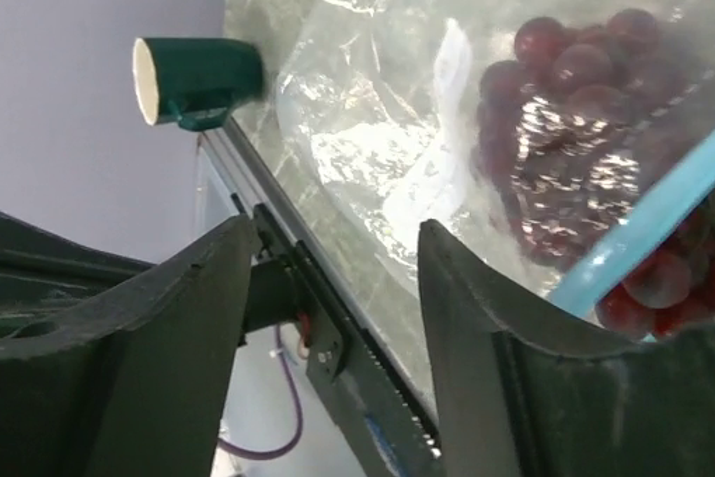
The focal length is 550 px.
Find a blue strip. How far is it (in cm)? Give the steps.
Location: (672, 198)
Edges: (669, 174), (698, 202)
Size in the image = √((698 − 669)² + (202 − 174)²) = 40 px
True size ≈ 1.0 cm
Distance from the camera = focal length × true size / size in the image = 550 × 1.0 / 40 = 13.8 cm
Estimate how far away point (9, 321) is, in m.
0.13
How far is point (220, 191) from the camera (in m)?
0.72
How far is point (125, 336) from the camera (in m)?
0.07
